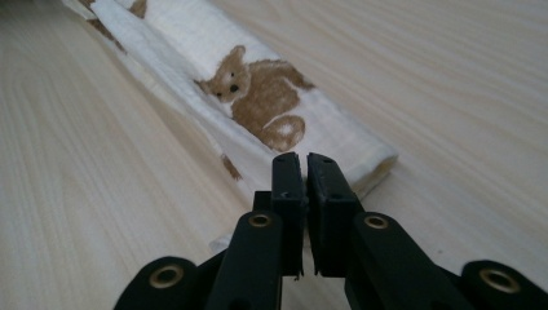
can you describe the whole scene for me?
a folded white cloth with brown prints, including a bear, lies on a light wood-grain surface. a black gripper with brass-coloured fasteners reaches in from the bottom, with its fingers close together near the end of the cloth.
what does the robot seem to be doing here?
it looks like it's handling or folding a piece of cloth on a table.
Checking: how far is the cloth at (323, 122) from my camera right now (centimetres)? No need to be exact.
Roughly 12cm from the viewpoint.
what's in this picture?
a black gripper is over a folded white cloth with a brown bear print, on a pale wood-grain surface.
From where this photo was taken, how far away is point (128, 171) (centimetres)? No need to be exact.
Roughly 15cm.
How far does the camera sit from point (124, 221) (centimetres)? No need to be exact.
Roughly 14cm.
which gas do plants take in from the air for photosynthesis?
carbon dioxide
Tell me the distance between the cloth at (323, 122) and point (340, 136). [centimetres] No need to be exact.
It's about 1cm.
